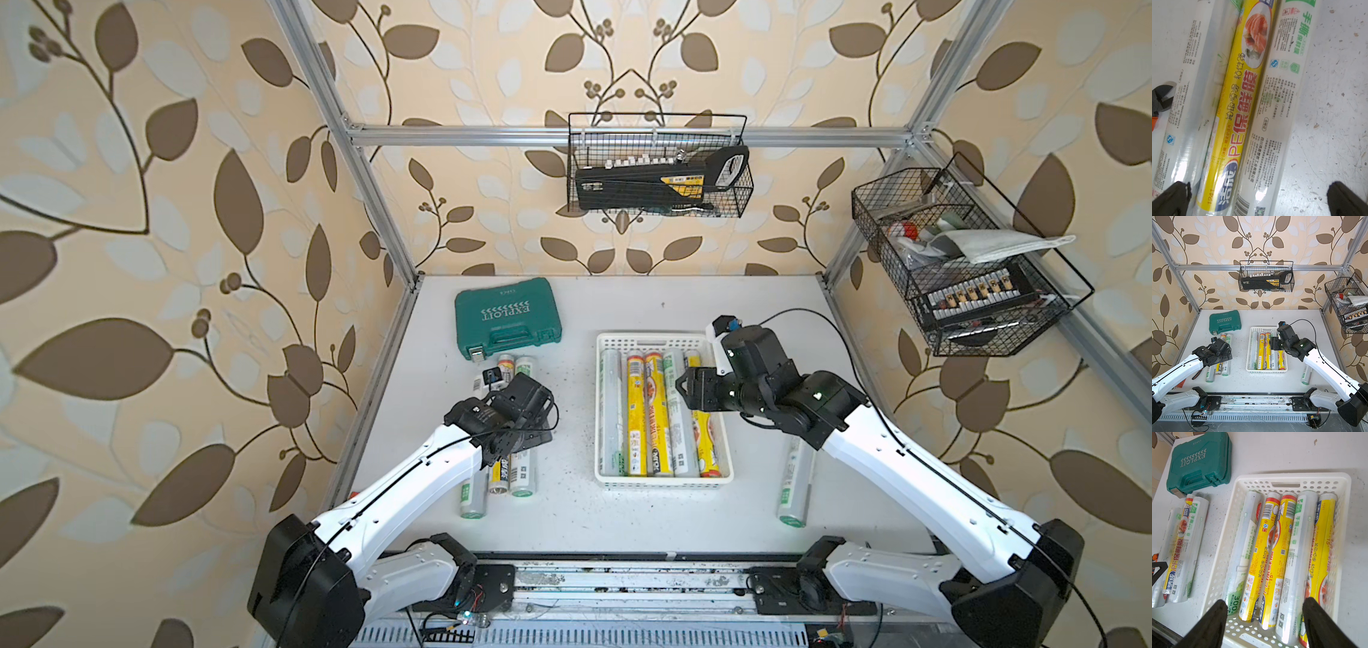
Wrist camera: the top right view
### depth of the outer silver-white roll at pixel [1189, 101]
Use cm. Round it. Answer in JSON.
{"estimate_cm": 15}

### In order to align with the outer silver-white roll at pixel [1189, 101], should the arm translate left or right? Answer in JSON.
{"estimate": "left"}

